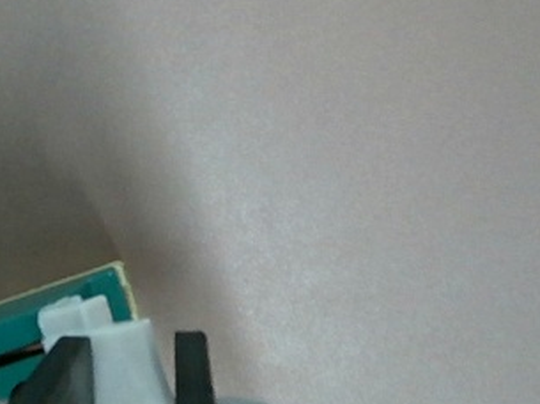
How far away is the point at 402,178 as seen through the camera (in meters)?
0.235

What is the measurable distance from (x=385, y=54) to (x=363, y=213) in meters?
0.054

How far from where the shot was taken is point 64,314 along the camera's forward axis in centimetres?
16.6

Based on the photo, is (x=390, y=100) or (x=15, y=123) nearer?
(x=15, y=123)

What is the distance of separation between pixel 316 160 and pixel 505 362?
0.089 meters

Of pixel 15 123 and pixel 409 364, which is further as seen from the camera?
pixel 409 364

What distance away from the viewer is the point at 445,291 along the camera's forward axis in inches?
9.35

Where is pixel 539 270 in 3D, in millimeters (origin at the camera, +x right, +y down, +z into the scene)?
(87, 22, 243)

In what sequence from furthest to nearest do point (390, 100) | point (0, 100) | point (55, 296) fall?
point (390, 100) → point (0, 100) → point (55, 296)

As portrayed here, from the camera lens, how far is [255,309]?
226 millimetres

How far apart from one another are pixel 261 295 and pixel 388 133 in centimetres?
6.8

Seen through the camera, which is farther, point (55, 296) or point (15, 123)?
point (15, 123)

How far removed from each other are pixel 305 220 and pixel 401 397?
0.064m

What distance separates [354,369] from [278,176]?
0.217ft

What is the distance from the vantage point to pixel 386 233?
0.767 feet

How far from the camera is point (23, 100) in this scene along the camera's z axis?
21.1cm

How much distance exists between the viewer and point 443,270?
237 mm

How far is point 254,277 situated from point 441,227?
0.064 meters

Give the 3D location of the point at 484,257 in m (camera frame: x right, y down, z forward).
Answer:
(0.069, 0.017, 0.240)

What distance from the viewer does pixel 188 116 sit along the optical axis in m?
0.221

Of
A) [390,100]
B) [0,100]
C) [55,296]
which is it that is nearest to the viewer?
[55,296]

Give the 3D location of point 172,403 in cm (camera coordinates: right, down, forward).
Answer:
(-2.3, 4.7, 16.3)

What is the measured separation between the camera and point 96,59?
0.216 m
